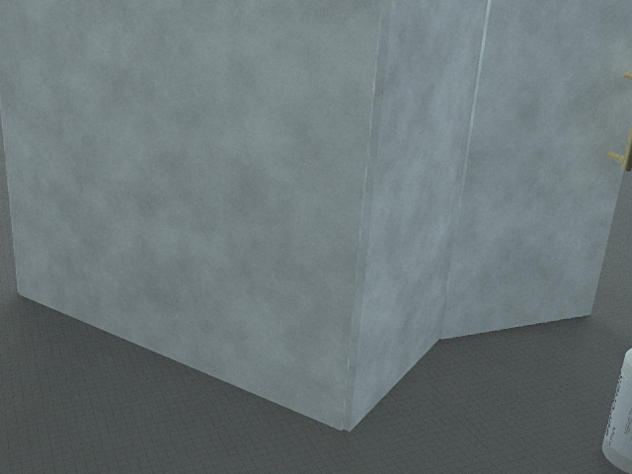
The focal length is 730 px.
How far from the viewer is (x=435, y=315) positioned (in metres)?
0.851

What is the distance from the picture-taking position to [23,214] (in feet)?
2.857

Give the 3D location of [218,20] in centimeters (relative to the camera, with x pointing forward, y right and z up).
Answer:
(64.3, -8.5, 19.0)

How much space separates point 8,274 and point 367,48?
63.3 cm

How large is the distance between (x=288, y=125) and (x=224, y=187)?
99mm

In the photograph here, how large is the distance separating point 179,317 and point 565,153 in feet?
1.564

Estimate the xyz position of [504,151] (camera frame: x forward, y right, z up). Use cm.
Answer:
(81.1, 20.9, 9.5)

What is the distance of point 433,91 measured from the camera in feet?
2.209

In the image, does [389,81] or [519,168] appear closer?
[389,81]

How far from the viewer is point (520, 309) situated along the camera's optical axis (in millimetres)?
913

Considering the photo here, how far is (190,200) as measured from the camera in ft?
2.372

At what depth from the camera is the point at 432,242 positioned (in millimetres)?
775

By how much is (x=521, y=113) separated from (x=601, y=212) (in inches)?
7.75

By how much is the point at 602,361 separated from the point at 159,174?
55.2cm

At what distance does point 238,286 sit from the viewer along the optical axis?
0.722 meters

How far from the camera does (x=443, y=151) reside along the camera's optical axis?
73.8 cm

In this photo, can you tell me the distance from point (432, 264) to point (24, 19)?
19.91 inches

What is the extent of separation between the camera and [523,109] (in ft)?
2.626

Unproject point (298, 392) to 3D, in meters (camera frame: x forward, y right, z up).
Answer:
(0.720, -0.017, -0.153)
